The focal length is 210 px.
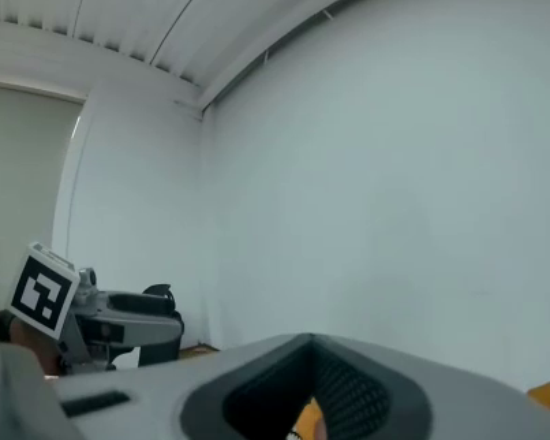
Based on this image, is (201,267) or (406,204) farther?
(201,267)

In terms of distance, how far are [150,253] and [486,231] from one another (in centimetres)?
184.0

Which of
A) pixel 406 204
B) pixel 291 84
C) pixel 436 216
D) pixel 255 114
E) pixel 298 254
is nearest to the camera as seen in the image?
pixel 436 216

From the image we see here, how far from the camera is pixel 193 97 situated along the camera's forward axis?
1.81 meters

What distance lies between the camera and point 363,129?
32.19 inches

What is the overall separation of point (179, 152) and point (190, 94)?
0.60 meters

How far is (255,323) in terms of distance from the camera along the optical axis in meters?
1.17

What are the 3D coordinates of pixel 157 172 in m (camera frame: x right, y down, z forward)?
(-0.919, -0.370, 1.556)

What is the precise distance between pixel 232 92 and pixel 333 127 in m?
1.22

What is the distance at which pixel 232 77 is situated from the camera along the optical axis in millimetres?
1531

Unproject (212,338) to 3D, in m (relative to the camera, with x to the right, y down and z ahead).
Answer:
(-0.508, 0.887, 1.451)

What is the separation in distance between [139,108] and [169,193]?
2.531ft

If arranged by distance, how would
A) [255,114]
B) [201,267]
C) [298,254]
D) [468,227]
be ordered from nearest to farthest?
1. [468,227]
2. [298,254]
3. [255,114]
4. [201,267]

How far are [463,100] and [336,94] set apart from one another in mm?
594

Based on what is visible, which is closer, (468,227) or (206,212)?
(468,227)

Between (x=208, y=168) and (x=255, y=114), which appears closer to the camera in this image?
(x=255, y=114)

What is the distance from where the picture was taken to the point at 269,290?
1.11 metres

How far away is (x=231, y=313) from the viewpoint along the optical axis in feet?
4.42

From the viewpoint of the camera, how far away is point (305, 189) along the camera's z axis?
3.323 ft

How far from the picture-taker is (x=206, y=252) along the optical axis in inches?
62.69

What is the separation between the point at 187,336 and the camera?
1.41 metres

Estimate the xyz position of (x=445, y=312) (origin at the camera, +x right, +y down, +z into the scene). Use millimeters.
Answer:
(563, 309, 506)

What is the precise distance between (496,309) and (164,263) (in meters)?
1.84
